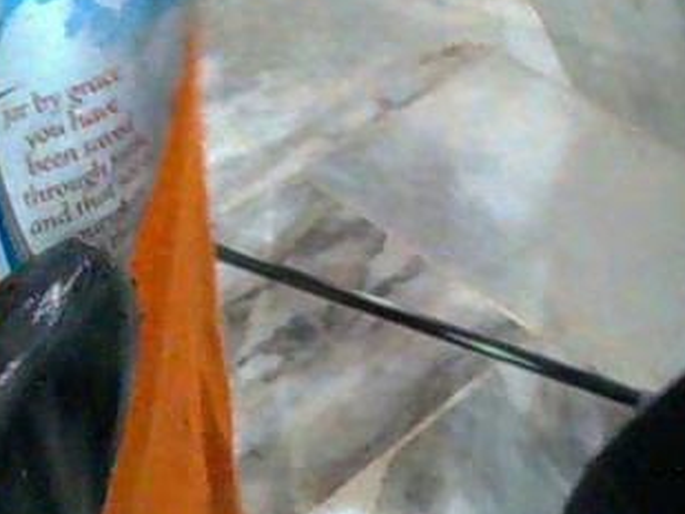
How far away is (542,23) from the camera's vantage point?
1.086m

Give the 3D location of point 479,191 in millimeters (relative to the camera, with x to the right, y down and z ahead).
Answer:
(146, -69, 962)

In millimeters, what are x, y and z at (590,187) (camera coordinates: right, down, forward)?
(266, -74, 966)

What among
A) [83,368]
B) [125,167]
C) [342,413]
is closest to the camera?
[83,368]

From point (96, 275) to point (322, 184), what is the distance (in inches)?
34.80

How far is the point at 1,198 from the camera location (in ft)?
0.363

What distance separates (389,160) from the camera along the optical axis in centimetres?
98.4

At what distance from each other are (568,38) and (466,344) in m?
0.437

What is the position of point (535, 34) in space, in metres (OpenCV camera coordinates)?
(0.229, -0.264, 1.077)

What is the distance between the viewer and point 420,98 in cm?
102.8

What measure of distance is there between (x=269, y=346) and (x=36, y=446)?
31.48 inches

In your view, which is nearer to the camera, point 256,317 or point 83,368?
point 83,368

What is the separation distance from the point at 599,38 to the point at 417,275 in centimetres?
39.8

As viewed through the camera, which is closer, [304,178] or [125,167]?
[125,167]

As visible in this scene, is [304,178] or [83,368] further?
[304,178]

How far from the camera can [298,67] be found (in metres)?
1.056

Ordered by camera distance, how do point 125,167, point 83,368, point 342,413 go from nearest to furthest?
point 83,368 < point 125,167 < point 342,413

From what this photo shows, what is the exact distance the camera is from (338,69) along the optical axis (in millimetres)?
1053

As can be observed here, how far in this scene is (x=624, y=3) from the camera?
3.631 feet

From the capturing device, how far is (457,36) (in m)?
1.075

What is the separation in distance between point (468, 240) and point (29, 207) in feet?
2.750

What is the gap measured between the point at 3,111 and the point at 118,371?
3.7 centimetres

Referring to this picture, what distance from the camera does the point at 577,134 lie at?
100.3 centimetres
